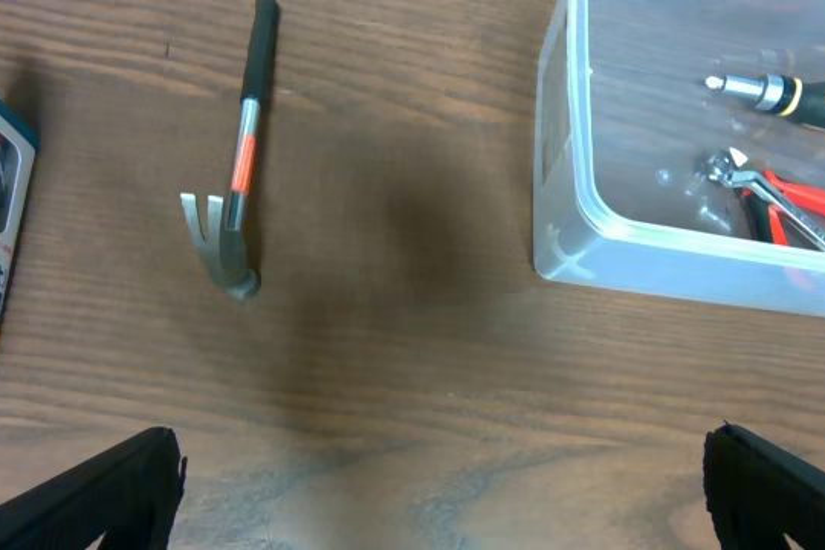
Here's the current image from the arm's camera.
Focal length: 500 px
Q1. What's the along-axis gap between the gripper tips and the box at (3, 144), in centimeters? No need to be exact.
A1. Close to 16 centimeters.

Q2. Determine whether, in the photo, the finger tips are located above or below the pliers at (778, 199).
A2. In the photo, the finger tips are below the pliers at (778, 199).

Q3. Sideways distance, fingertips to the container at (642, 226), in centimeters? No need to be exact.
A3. 7 centimeters to the right, more or less.

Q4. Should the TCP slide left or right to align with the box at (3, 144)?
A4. Looks like left.

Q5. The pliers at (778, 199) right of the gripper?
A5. yes

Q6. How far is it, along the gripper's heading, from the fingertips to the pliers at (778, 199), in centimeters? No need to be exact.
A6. I'd say 22 centimeters.

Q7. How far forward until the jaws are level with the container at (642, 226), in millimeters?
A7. 105 millimeters along the approach axis.

